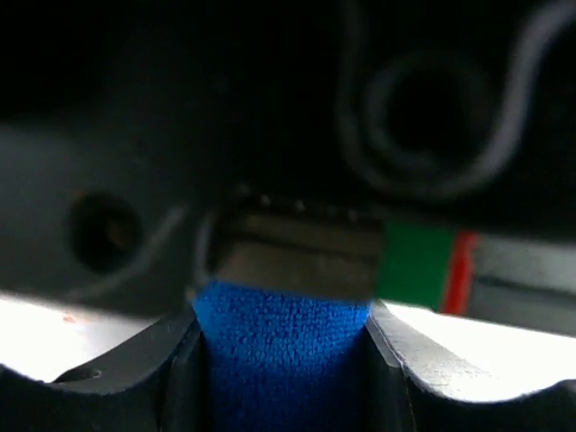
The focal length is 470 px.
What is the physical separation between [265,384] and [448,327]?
12.1cm

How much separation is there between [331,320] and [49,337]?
0.093 metres

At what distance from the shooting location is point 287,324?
90 millimetres

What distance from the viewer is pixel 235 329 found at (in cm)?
9.2

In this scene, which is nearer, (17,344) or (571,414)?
(571,414)

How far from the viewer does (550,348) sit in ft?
0.684

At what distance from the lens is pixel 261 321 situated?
90mm

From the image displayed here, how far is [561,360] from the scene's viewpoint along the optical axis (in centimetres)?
21.0

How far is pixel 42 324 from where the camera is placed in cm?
13.8

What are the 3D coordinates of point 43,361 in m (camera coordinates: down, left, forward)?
(0.043, 0.073, 0.137)

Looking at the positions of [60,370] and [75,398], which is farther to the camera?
[60,370]

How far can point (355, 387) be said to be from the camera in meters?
0.098

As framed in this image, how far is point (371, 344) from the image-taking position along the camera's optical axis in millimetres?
94

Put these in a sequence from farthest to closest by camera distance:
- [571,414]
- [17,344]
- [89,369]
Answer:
[17,344] → [89,369] → [571,414]

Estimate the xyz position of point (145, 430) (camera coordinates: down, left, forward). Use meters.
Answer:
(0.027, 0.018, 0.058)

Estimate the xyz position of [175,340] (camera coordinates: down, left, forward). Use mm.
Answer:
(25, 22, 92)

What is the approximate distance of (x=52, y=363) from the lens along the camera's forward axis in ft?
0.453

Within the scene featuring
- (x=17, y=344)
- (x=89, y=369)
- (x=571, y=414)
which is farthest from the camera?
(x=17, y=344)

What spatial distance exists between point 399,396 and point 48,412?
0.049 meters

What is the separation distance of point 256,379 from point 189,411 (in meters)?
0.015

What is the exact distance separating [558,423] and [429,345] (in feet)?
0.191

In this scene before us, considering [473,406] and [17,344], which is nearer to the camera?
[473,406]
